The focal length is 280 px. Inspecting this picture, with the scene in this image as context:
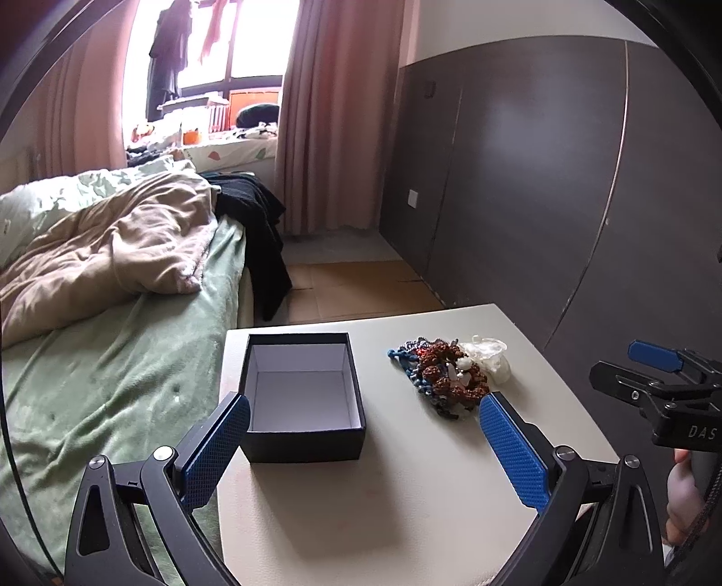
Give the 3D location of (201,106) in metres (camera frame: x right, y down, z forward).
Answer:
(-0.991, -1.268, 1.118)

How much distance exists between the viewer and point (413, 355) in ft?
1.104

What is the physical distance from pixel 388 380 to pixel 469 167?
0.966 meters

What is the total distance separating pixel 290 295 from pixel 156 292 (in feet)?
2.702

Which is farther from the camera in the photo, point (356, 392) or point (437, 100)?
point (437, 100)

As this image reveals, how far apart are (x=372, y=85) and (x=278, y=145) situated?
2.109 ft

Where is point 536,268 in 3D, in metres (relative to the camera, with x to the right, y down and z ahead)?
(0.518, -0.133, 0.706)

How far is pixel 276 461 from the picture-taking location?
8.40 inches

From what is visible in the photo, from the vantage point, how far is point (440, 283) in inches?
48.82

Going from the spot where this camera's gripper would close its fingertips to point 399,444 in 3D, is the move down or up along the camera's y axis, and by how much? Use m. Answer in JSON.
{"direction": "down", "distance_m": 0.094}

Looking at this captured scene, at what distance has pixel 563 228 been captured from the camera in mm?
587

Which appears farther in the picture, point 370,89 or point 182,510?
point 370,89

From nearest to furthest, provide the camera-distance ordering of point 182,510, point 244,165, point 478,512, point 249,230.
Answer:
1. point 182,510
2. point 478,512
3. point 249,230
4. point 244,165

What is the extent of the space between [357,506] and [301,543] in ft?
0.193

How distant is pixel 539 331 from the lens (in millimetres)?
714

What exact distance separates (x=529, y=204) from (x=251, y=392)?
0.860 metres

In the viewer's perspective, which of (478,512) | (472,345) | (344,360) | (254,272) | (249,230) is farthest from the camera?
(254,272)

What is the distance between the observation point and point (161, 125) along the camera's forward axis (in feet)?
4.759

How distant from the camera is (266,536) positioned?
6.25 inches

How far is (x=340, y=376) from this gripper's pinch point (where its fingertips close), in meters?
0.183

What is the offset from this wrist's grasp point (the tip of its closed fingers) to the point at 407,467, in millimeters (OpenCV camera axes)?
(41, 109, 98)

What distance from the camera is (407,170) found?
1379mm

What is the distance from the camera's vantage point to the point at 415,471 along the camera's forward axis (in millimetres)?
225

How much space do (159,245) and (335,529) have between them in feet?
1.788

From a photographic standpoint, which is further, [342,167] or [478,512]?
[342,167]

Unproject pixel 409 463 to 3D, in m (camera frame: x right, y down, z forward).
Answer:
(0.044, 0.142, 0.232)

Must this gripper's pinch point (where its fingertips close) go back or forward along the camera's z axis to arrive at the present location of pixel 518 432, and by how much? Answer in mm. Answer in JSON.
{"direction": "back", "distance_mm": 55}
